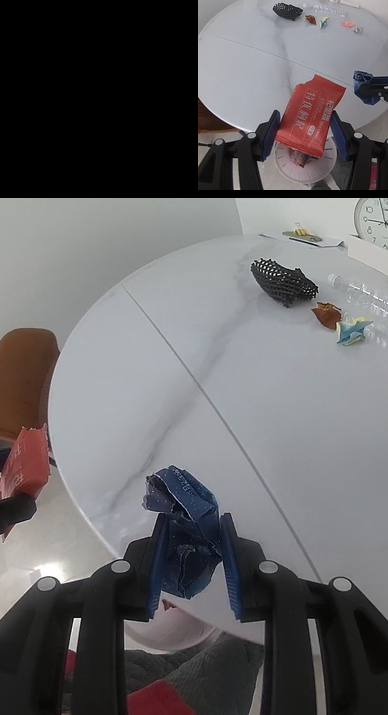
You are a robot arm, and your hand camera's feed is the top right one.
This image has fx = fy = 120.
Query: What gripper opening do I need for the red snack packet seen at column 310, row 114?
Result: 1.7 inches
Query: In this image, which is closer: the round white marble table seen at column 250, row 58 or the red snack packet seen at column 310, row 114?
Result: The red snack packet
